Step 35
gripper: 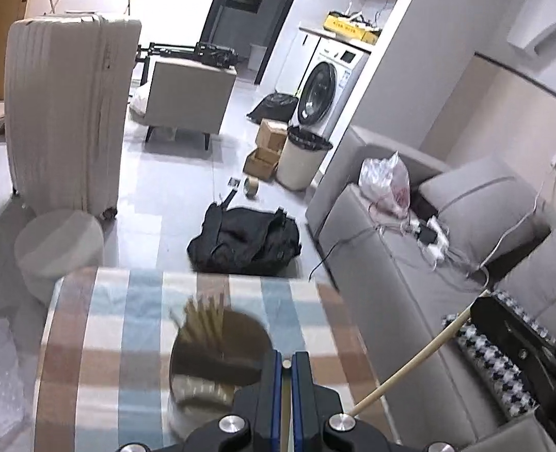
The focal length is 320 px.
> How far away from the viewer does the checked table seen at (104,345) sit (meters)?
0.409
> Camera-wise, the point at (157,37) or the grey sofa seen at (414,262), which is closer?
grey sofa seen at (414,262)
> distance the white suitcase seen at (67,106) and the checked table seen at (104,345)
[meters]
0.649
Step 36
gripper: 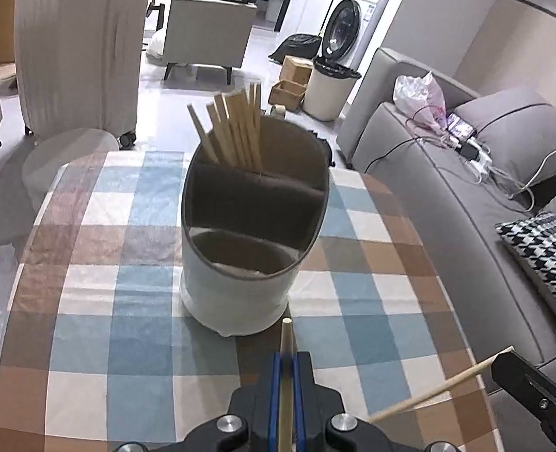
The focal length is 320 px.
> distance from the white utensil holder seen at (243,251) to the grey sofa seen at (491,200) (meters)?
0.803
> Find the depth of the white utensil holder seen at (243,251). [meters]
0.243
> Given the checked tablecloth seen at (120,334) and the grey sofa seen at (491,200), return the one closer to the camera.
checked tablecloth
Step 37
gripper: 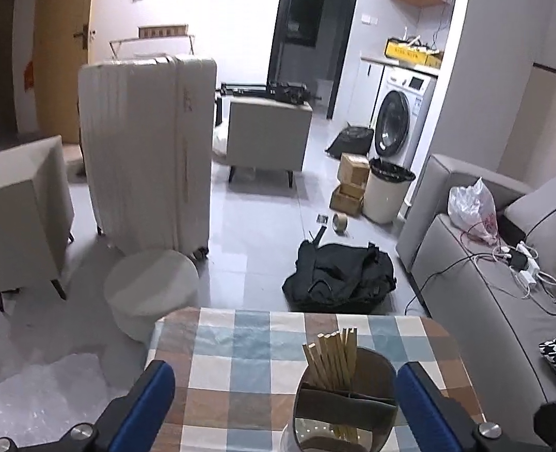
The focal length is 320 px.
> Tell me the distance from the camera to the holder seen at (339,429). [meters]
0.288
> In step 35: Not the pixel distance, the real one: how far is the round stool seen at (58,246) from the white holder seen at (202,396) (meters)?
0.660
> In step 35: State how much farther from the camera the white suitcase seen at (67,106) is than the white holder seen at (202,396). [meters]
0.371
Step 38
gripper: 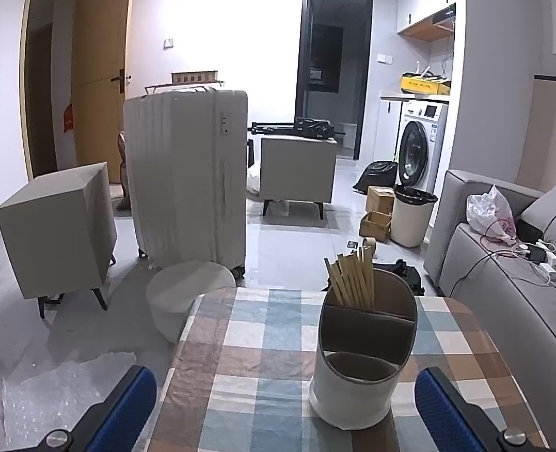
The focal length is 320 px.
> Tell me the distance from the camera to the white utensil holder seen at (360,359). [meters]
0.319
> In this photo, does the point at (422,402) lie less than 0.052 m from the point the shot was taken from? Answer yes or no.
No
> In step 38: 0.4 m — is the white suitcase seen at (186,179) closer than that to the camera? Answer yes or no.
No
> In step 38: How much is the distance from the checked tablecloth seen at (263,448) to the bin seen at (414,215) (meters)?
1.481
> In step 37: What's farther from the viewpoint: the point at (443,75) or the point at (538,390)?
point at (443,75)
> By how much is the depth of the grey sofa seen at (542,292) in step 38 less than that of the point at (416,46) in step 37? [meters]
1.104
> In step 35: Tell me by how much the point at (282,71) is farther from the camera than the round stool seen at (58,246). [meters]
2.403
